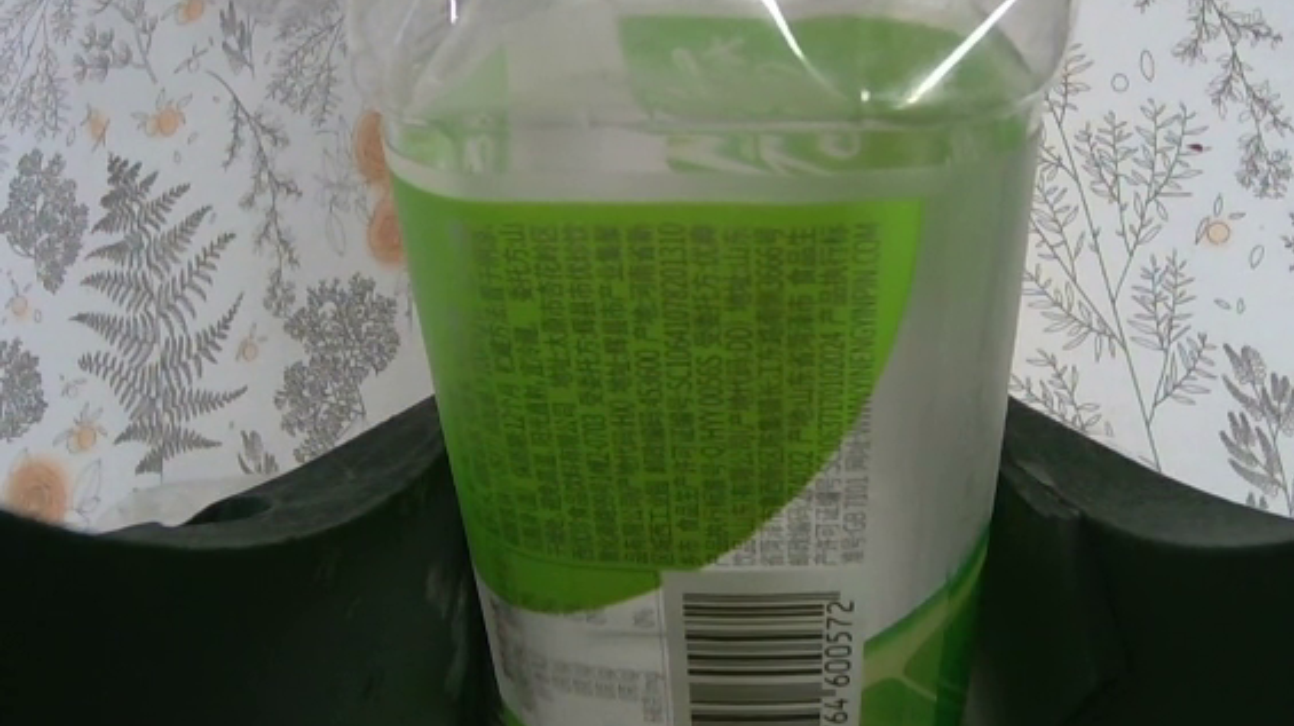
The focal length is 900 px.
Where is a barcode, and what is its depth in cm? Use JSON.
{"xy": [761, 692], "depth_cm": 7.8}
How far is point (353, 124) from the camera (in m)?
0.408
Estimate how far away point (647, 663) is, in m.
0.077
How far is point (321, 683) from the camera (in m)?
0.065
